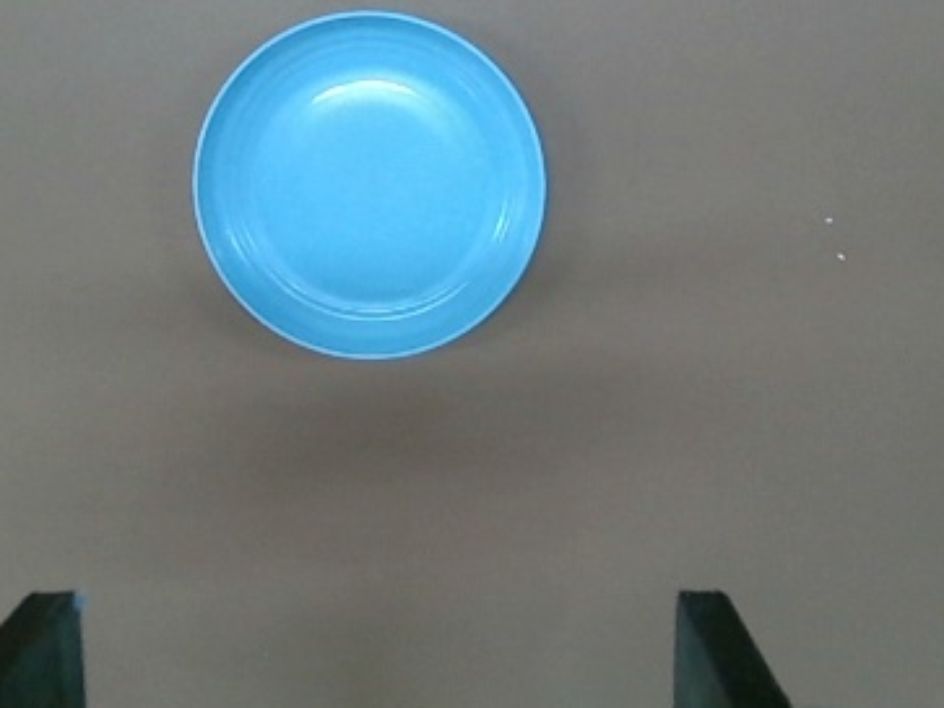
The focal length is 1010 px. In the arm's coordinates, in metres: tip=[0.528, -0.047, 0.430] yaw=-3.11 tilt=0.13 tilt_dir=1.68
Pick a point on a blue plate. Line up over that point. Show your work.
Blue plate: at (370, 175)
Going straight down, the gripper lands at: (418, 180)
Offset right in the image ≈ -0.028 m
Offset up in the image ≈ 0.003 m
Image right, in the arm's axes = (cos(yaw), sin(yaw)) = (cos(-3.11), sin(-3.11)) = (-1.000, -0.032)
Image up, in the arm's axes = (-sin(yaw), cos(yaw)) = (0.032, -1.000)
Move = offset right · image right + offset up · image up = -0.028 · (-1.000, -0.032) + 0.003 · (0.032, -1.000) = (0.028, -0.002) m
Target = tip + move = (0.528, -0.047) + (0.028, -0.002) = (0.556, -0.049) m
Distance to move = √(0.028² + (-0.002)²) = 0.028 m
Lined up already (within 0.02 m)? 0.028 ≥ 0.02, so no
